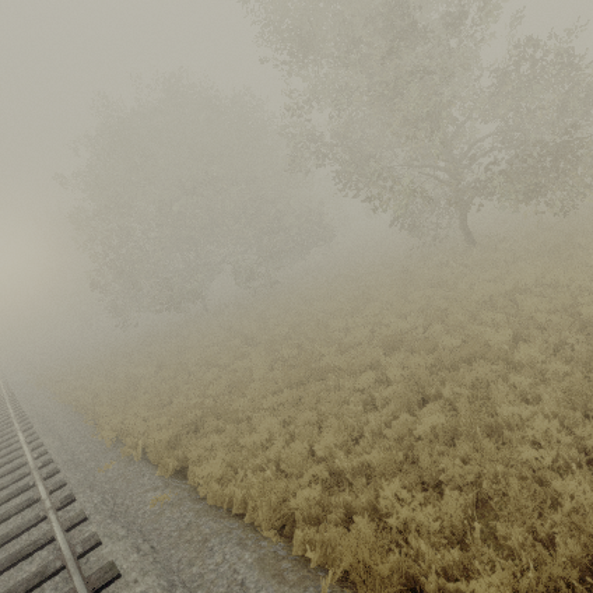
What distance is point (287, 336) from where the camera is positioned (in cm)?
1830

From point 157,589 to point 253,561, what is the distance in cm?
126

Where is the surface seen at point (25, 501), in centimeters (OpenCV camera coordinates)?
(-609, 454, 1025)

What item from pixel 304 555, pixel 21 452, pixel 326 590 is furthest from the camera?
pixel 21 452

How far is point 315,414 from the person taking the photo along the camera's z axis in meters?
9.94

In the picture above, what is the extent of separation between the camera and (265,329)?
21.1 m

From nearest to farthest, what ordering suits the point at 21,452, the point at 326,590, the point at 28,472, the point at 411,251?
the point at 326,590 → the point at 28,472 → the point at 21,452 → the point at 411,251

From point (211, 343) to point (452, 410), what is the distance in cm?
1465

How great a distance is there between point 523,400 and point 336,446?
3426mm

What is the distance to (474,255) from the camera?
1917 cm

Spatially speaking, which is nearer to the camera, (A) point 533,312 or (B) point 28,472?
(A) point 533,312

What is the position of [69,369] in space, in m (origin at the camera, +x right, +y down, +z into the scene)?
(-15.71, 4.94, 30.77)

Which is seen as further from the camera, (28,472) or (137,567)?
(28,472)

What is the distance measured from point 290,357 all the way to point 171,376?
20.2 ft

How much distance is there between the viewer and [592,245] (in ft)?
46.5

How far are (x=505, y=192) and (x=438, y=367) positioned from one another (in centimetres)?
1030

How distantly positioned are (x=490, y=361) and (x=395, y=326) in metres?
3.96

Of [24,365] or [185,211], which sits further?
[24,365]

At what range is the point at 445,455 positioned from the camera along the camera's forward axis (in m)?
7.23

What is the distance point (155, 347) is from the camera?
27.3 meters
